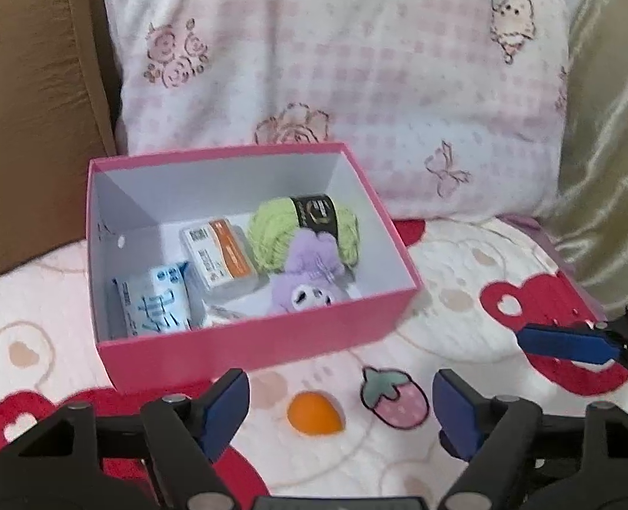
**Say whether the pink checked pillow seen at [331, 59] sits closer to the lens than the orange teardrop sponge seen at [315, 412] does. Yes or no?**
no

**Say whether the blue tissue pack seen at [154, 302] sits closer to the lens than point [537, 157] does. Yes or no?**
yes

**Say whether the green yarn ball seen at [307, 229] sits closer to the lens than the pink box seen at [261, 344] does. Yes or no?**
no

**Say whether point [199, 492] sits closer to the lens than the purple plush toy seen at [310, 282] does. Yes or no?**
yes

**Say whether point [268, 67] sits closer to the lens than point [437, 149] does. Yes or no?**
yes

